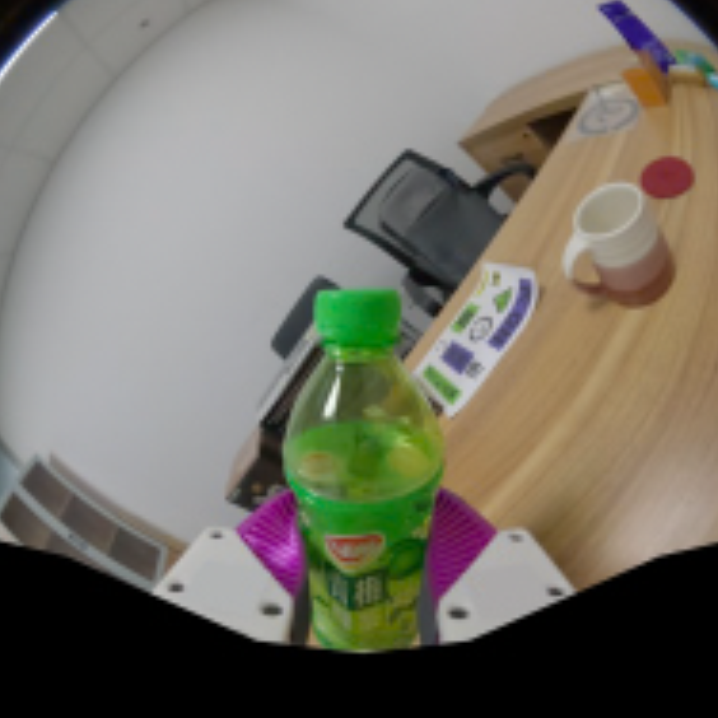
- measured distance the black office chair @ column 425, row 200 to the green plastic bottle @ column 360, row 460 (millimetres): 1107
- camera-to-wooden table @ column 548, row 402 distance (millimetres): 256
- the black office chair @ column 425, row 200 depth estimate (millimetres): 1020
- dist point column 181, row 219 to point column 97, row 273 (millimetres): 564
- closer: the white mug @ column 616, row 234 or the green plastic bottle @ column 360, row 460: green plastic bottle
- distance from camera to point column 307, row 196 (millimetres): 1424
